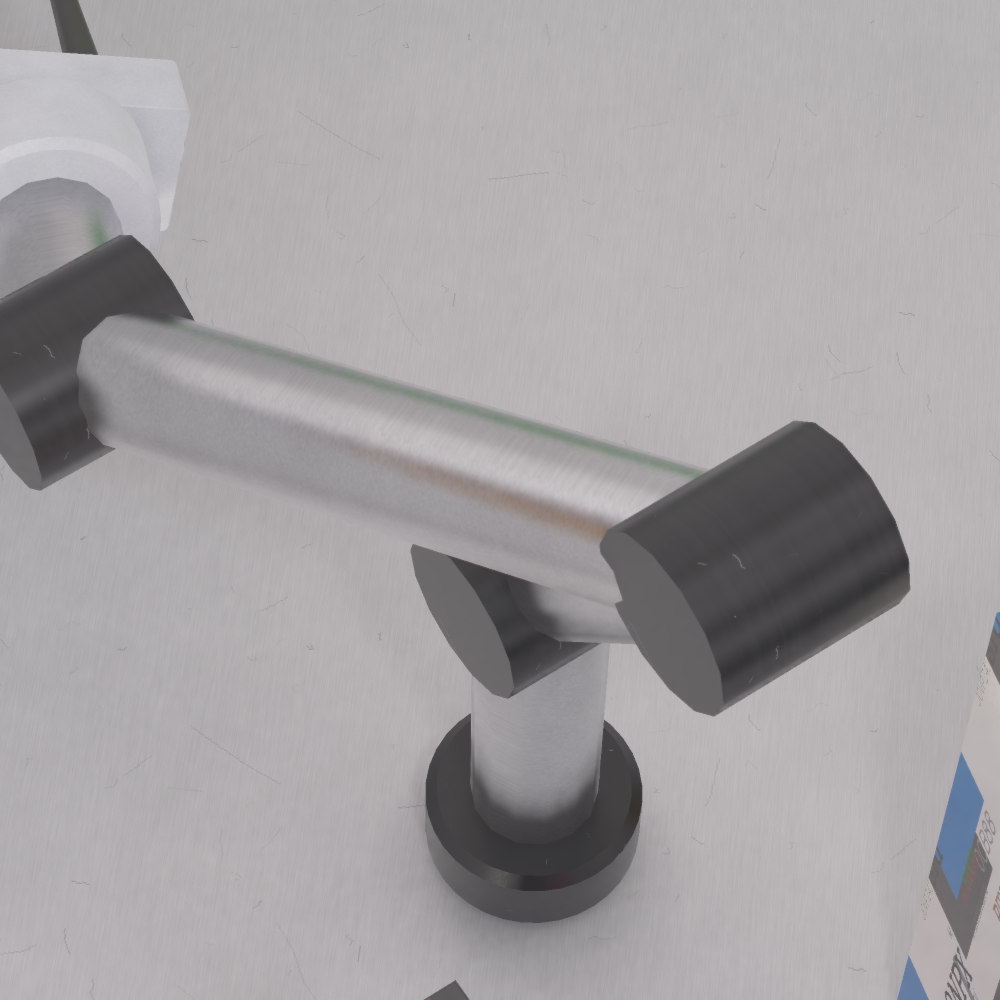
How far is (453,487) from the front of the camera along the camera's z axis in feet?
3.65

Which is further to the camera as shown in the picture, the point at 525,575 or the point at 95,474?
the point at 95,474

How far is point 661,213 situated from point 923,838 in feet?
0.94

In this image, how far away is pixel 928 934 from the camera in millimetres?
1292

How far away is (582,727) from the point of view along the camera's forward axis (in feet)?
4.27

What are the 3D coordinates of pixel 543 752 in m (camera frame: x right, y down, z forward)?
(0.015, 0.084, 1.306)

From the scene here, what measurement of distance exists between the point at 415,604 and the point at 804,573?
0.42 metres

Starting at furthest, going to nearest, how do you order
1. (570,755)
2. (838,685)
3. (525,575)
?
1. (838,685)
2. (570,755)
3. (525,575)

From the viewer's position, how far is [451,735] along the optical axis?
1391 mm

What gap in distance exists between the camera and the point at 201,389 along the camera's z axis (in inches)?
46.24

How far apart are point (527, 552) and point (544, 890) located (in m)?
0.29

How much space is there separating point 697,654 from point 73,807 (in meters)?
0.42

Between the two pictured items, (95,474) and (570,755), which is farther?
(95,474)

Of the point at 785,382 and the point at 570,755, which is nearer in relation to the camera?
the point at 570,755

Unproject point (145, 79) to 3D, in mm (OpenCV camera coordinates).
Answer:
(-120, -143, 1326)

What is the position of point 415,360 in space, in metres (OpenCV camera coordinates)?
(-0.033, -0.054, 1.509)

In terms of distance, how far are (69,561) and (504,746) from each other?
23.1 cm

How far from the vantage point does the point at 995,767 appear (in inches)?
45.74

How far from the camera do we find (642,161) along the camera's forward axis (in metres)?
1.56

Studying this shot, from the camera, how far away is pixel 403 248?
60.45 inches

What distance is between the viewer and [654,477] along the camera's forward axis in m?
1.08

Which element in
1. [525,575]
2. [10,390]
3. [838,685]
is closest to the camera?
[525,575]
